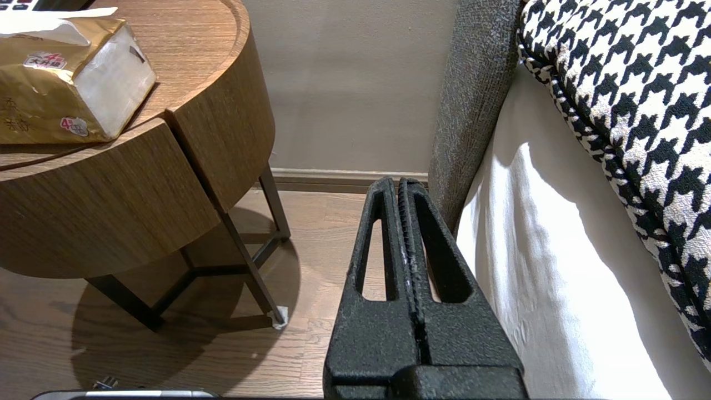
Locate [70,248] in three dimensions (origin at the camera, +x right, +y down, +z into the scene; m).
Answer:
(-0.300, 0.051, 0.368)

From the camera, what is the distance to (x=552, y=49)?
27.6 cm

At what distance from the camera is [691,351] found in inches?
7.79

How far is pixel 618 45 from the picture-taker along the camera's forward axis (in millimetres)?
223

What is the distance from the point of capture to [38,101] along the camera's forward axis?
0.287m

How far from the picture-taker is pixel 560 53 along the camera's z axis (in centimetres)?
26.8

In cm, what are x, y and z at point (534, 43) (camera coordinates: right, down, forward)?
(15.0, -13.3, 30.0)

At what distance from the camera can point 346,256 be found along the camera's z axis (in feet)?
3.074

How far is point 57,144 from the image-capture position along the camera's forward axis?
31.9 centimetres

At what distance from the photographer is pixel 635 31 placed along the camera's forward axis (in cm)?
21.4

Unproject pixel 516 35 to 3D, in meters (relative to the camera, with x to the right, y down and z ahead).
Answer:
(0.150, -0.156, 0.335)

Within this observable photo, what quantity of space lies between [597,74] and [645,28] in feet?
0.109

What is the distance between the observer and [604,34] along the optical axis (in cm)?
23.4
